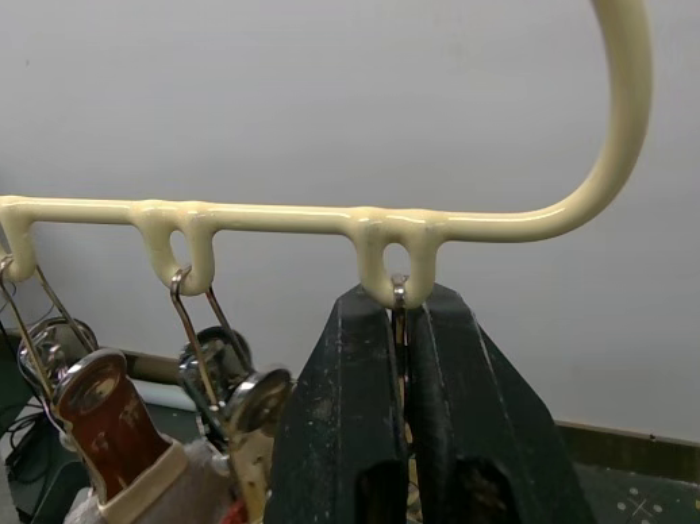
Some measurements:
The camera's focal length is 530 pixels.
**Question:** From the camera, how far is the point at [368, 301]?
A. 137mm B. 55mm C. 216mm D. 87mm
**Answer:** D

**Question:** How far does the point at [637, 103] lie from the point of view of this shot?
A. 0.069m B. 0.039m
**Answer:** A

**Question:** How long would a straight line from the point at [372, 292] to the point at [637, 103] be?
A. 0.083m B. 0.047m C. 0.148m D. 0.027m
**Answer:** B

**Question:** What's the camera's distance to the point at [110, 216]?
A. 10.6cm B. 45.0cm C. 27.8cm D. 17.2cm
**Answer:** A

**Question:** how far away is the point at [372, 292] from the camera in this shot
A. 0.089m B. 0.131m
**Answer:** A

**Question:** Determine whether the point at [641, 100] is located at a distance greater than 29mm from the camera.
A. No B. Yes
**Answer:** B

